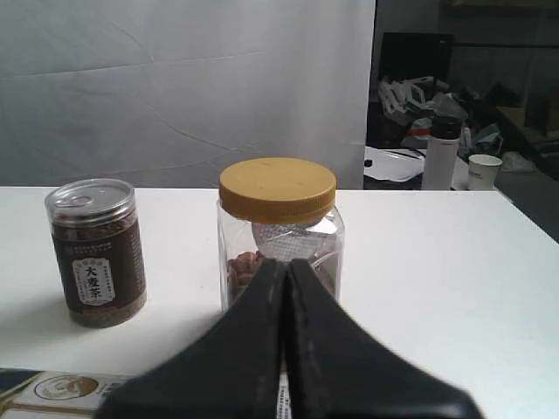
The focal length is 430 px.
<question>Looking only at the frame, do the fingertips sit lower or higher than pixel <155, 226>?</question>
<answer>The fingertips are lower in the frame.</answer>
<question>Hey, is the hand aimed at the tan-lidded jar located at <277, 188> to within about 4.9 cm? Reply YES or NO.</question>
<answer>YES</answer>
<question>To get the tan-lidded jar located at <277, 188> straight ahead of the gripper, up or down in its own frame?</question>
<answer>Go down.</answer>
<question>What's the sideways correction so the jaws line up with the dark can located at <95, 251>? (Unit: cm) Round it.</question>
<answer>Should be 16 cm left.</answer>
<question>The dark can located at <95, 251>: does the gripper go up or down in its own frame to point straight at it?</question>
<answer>Move the gripper down.</answer>
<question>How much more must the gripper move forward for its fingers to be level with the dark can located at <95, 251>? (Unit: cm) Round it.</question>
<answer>Looks like 25 cm.</answer>
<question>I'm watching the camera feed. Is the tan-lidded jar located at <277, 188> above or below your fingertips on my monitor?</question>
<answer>The tan-lidded jar located at <277, 188> appears above the fingertips in the frame.</answer>
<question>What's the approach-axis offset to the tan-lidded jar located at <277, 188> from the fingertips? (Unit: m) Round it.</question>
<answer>About 0.21 m.</answer>
